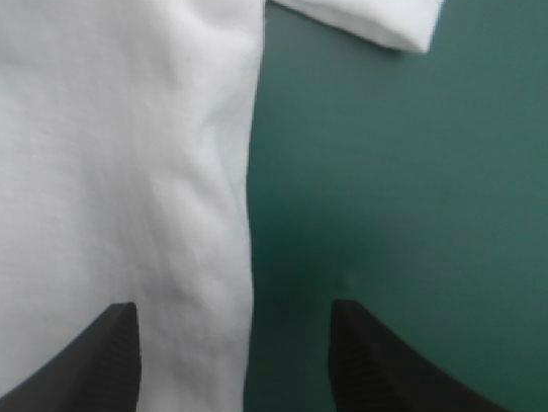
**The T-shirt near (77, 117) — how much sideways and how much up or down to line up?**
0.040 m left and 0.049 m up to line up with the T-shirt.

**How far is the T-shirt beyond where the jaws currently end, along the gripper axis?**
About 0.027 m.

